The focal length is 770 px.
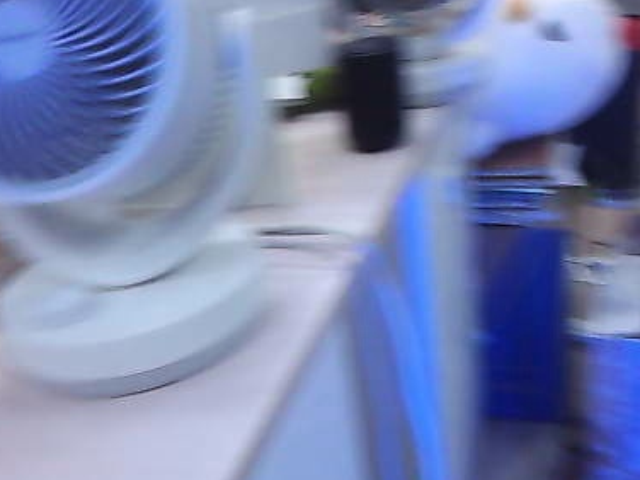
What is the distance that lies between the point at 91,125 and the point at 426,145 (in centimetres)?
58.1

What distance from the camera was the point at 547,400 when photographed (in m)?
1.62

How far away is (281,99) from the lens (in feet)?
3.58

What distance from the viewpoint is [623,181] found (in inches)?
63.93

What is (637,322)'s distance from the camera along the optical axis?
1167 millimetres

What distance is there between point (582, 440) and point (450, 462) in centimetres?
44.9

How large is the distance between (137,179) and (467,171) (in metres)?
1.00

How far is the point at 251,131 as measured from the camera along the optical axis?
576 millimetres

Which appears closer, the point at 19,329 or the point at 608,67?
the point at 19,329

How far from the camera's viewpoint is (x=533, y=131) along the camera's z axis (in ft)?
4.73

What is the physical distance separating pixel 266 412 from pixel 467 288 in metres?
1.01

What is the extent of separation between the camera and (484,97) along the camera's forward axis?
135.9 cm

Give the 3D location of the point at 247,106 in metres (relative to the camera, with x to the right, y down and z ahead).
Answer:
(-0.053, -0.098, 0.569)

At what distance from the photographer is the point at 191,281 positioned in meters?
0.57

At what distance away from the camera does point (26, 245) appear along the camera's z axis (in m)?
0.60

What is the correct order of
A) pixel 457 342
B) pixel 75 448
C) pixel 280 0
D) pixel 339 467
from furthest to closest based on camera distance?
pixel 457 342 → pixel 280 0 → pixel 339 467 → pixel 75 448

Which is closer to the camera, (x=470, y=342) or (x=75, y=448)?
(x=75, y=448)

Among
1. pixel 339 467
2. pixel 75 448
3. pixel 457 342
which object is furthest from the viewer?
pixel 457 342

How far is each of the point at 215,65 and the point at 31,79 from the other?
0.12 metres

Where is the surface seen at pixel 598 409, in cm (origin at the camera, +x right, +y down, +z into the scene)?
(44.7, 27.2, 124.0)

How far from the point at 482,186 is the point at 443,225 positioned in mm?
256

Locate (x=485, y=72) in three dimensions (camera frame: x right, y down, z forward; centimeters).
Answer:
(25.8, -26.1, 120.9)

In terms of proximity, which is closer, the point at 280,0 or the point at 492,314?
the point at 280,0
